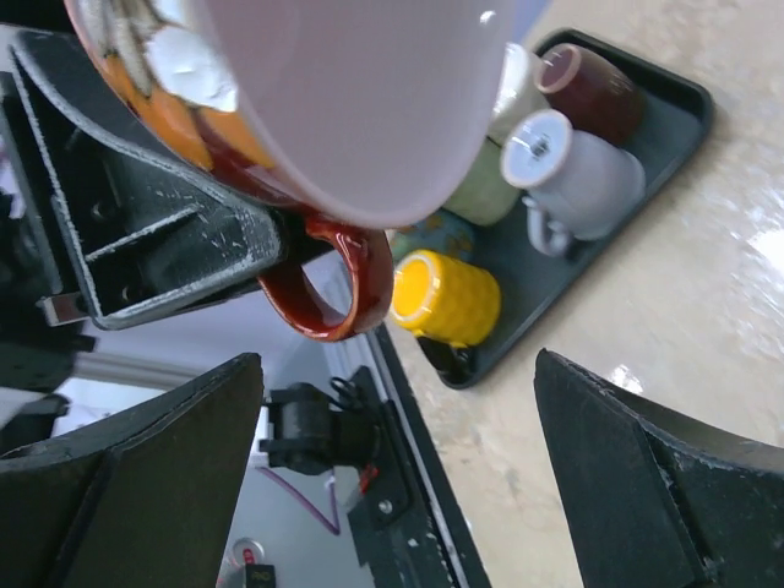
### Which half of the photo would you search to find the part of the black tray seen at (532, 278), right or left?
right

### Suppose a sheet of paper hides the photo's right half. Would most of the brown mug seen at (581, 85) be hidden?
yes

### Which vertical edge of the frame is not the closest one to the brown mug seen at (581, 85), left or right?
left

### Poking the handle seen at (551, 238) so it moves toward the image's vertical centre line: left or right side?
right

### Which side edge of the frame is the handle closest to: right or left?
right

